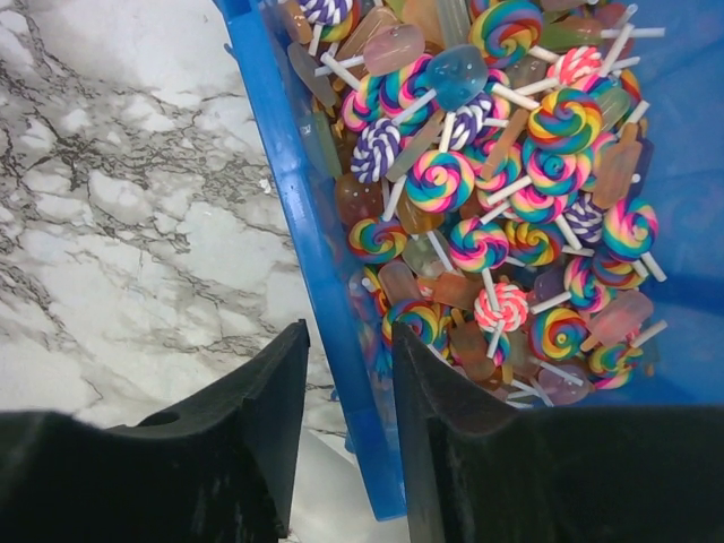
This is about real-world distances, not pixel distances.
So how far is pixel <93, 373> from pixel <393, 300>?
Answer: 0.187 meters
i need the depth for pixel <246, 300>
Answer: 0.250 meters
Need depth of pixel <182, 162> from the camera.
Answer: 0.244 meters
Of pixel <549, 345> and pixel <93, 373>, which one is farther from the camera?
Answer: pixel <93, 373>
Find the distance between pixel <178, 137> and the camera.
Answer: 0.242 meters
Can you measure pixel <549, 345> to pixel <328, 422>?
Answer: 0.129 meters
